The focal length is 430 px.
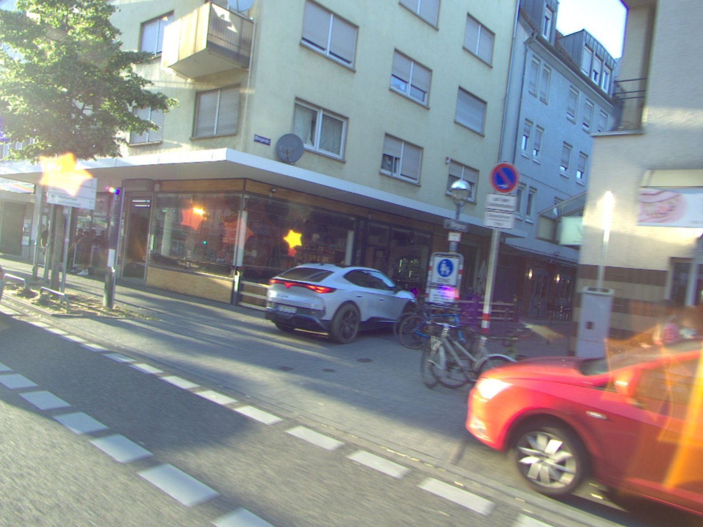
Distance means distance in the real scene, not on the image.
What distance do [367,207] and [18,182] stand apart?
17.3 meters

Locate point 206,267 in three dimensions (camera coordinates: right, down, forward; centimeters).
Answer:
(-455, 13, 1358)

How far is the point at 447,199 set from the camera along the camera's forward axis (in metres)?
18.9

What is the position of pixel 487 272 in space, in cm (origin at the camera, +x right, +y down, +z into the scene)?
(654, 39, 2089)

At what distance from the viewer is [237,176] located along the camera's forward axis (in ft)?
41.2

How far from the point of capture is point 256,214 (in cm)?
1384

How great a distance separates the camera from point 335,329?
341 inches

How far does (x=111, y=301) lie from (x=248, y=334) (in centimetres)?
373

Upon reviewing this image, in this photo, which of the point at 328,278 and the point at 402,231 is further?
the point at 402,231

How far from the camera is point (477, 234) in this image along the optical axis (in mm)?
20321

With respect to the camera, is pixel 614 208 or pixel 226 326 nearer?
pixel 614 208

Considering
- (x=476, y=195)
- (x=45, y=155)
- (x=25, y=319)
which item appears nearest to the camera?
(x=25, y=319)

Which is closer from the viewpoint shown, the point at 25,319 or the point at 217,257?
the point at 25,319

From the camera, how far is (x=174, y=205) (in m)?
14.8

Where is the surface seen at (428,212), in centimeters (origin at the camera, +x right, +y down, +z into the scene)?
(272, -172, 1537)

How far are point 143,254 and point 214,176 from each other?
20.4ft

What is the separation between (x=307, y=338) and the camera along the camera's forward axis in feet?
30.7

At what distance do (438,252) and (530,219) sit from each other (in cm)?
719

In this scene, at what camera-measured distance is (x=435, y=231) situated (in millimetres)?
18425

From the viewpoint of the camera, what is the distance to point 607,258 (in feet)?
24.6

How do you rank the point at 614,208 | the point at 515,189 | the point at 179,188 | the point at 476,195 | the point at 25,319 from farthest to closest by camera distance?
the point at 476,195 → the point at 179,188 → the point at 25,319 → the point at 614,208 → the point at 515,189

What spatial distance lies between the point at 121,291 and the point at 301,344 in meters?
7.93

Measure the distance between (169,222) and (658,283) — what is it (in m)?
13.9
